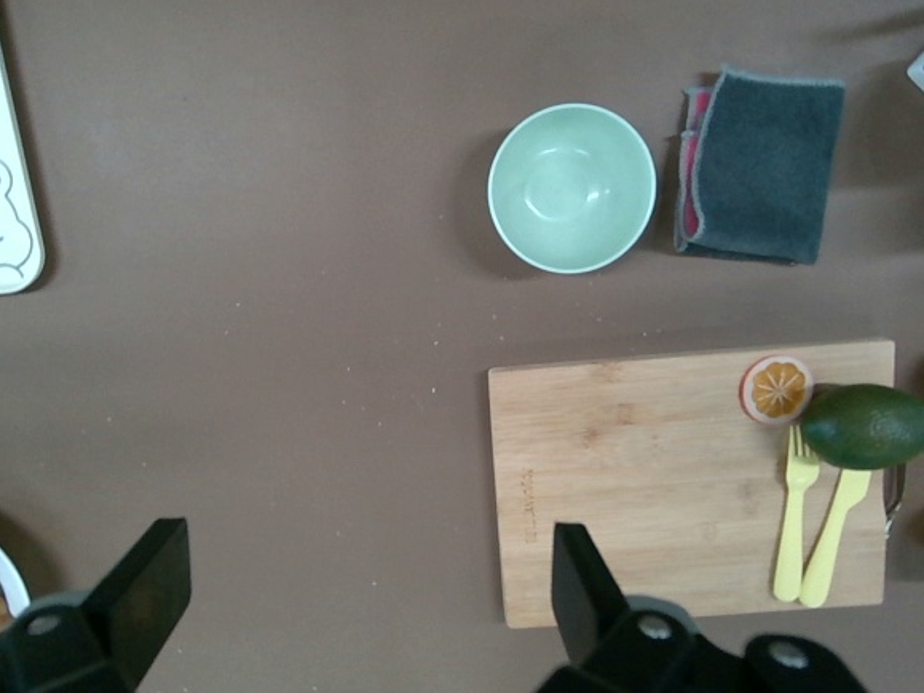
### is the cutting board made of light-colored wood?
yes, it's a light wooden board.

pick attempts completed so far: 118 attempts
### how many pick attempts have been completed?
118 attempts

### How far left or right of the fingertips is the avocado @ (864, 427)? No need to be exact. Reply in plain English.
It's 13 in to the right.

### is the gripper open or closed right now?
it's open, with a wide gap between the two black fingers.

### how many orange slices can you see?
just one

